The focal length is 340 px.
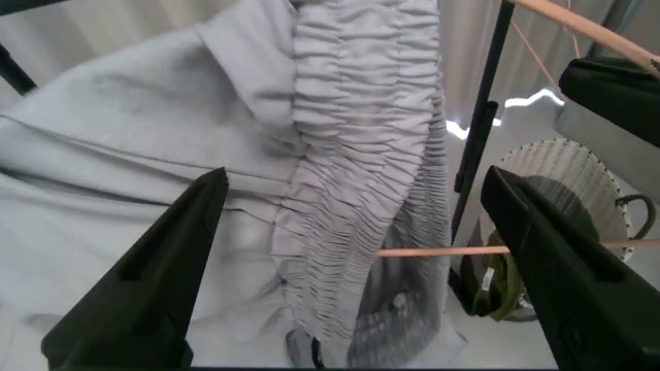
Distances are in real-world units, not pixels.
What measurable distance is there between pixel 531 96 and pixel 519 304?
1374 mm

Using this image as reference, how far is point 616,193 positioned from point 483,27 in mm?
799

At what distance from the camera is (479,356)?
1068 mm

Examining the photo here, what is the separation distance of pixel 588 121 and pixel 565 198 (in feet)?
2.131

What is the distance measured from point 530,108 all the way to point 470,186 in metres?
1.162

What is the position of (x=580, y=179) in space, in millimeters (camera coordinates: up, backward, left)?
(20, -1003, -763)

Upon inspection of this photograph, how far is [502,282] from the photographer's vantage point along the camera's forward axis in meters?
0.764

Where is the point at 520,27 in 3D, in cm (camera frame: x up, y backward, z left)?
(65.5, -135.8, -78.7)

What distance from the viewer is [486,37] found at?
53.00 inches

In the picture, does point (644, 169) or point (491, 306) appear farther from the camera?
point (644, 169)

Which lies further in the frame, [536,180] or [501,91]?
[501,91]

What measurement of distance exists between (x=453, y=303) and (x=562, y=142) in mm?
627

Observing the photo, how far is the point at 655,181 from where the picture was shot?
130.3 cm

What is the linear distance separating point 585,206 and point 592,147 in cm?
67.1

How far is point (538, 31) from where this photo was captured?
1.415 meters

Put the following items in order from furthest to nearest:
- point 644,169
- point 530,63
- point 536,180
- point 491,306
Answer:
point 530,63, point 644,169, point 536,180, point 491,306

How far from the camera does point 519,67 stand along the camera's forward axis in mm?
1535

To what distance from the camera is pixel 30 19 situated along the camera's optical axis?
0.822 meters

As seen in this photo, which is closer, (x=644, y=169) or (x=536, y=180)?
(x=536, y=180)

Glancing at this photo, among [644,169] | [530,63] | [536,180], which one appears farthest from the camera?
[530,63]

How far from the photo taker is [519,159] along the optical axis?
1.024 meters

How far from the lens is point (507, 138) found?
63.83 inches

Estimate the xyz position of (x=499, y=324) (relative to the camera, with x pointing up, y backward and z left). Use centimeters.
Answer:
(-46.5, -111.7, -57.7)
